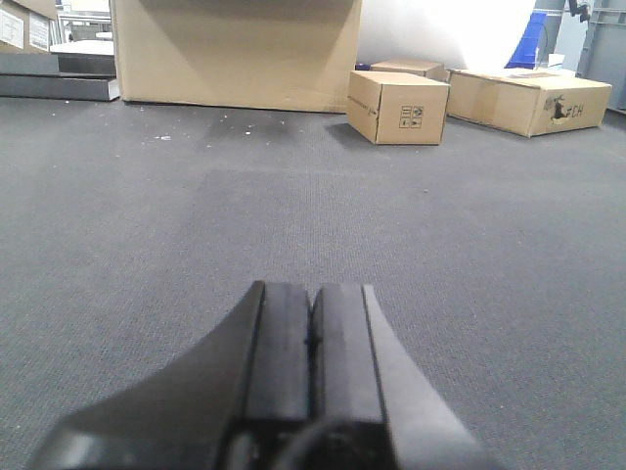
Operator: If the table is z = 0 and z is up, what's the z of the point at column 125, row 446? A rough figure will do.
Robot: 155 mm
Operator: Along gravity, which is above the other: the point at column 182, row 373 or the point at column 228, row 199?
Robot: the point at column 182, row 373
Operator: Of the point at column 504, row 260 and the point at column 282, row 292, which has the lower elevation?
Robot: the point at column 504, row 260
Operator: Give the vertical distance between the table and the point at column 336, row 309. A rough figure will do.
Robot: 144 mm
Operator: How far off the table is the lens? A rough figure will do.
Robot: 205 mm
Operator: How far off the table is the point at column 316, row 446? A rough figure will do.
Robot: 144 mm
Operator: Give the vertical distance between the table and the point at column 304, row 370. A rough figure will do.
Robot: 144 mm
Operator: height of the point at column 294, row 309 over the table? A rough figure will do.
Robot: 144 mm
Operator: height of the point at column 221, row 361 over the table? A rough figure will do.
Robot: 147 mm
